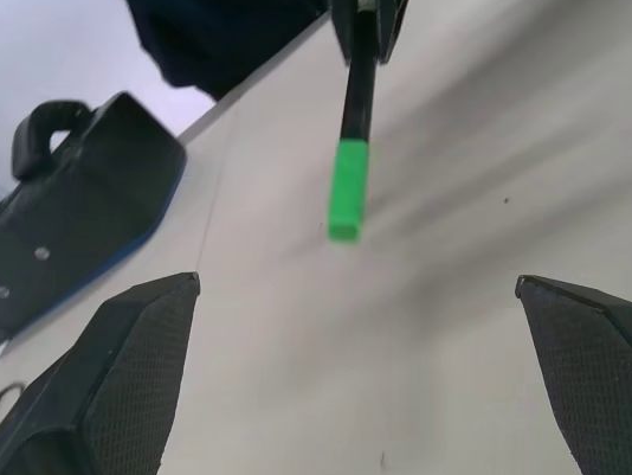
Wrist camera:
Of the spot at (358, 24) and the spot at (565, 392), the more distant from the viewpoint is the spot at (358, 24).
The difference in camera distance, the spot at (189, 179) minus the spot at (25, 410), is 19.9 inches.
The distance between the lens and the spot at (367, 382) is 7.5 inches.
The spot at (501, 275) lies at roughly 7.1 inches from the camera.
Seen from the camera, the spot at (598, 156) lies at a depth of 7.3 inches.
